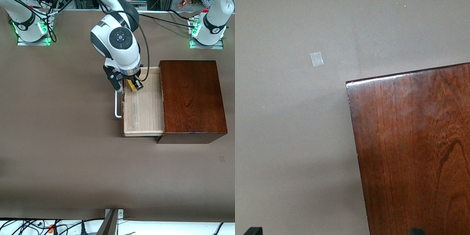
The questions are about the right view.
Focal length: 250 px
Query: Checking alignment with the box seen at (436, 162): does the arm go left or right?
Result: Right.
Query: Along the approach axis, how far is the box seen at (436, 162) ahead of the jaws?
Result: About 22.8 cm.
